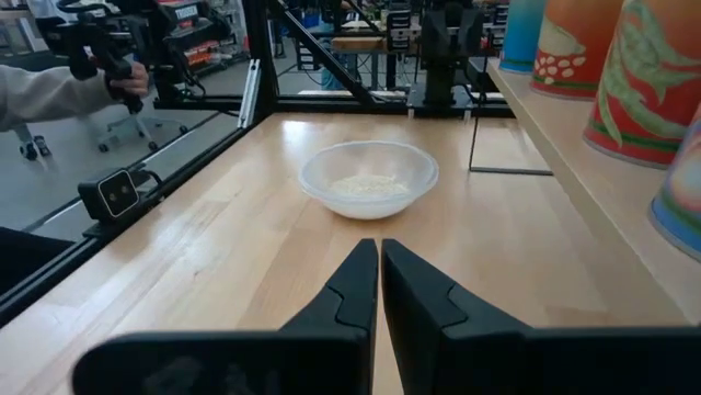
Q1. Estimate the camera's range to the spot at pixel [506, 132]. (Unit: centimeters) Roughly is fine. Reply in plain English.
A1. From where the picture was taken, the spot at pixel [506, 132] is about 61 cm away.

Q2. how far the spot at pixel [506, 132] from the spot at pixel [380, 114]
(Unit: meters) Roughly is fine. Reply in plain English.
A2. The distance separating the spot at pixel [506, 132] and the spot at pixel [380, 114] is roughly 0.24 m.

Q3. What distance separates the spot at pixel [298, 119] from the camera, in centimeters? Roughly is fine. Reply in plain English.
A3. The spot at pixel [298, 119] lies at roughly 71 cm from the camera.

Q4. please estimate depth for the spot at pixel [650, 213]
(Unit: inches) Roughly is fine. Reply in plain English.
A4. The spot at pixel [650, 213] lies at roughly 5 in from the camera.

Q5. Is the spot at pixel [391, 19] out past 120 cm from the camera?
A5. no

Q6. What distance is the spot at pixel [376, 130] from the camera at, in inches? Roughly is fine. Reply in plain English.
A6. The distance from the camera to the spot at pixel [376, 130] is 25 in.

